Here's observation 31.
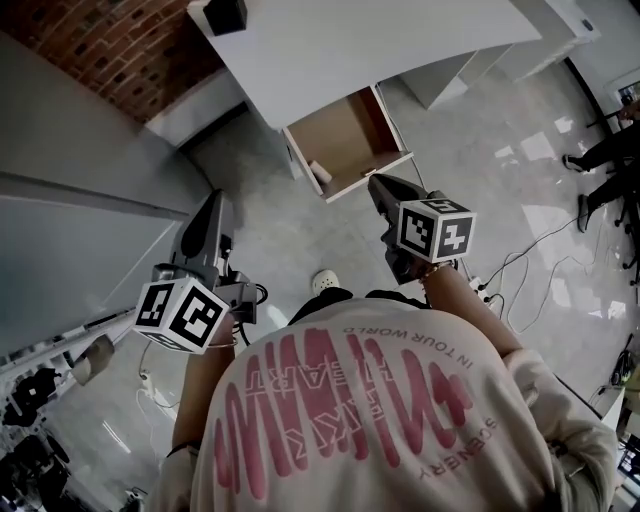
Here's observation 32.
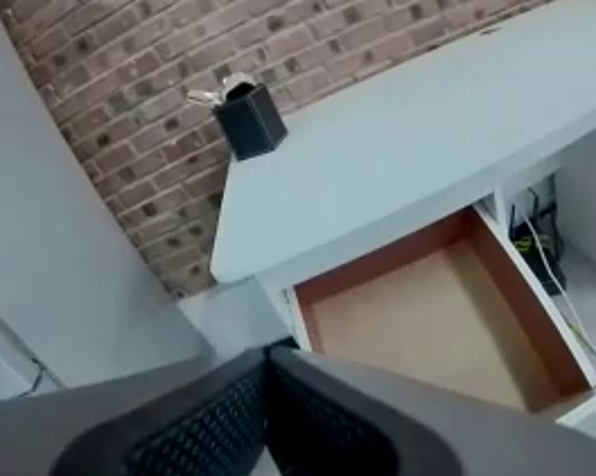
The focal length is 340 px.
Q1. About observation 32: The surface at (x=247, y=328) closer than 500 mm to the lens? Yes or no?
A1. No.

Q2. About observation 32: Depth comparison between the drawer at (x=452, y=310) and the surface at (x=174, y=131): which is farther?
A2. The surface at (x=174, y=131).

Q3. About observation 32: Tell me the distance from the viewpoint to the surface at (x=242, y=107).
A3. ~575 mm.

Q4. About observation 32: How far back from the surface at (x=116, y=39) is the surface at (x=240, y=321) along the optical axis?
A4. ~422 mm.

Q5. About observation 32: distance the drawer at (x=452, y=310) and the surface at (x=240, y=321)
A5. ~755 mm.

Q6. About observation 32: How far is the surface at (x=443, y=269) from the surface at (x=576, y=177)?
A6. ~711 mm.

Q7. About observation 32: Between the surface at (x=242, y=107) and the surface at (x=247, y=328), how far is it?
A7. ~769 mm.

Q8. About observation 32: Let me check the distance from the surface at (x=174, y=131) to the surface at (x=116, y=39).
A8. ~284 mm.

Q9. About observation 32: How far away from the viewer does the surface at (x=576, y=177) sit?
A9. ~856 mm.

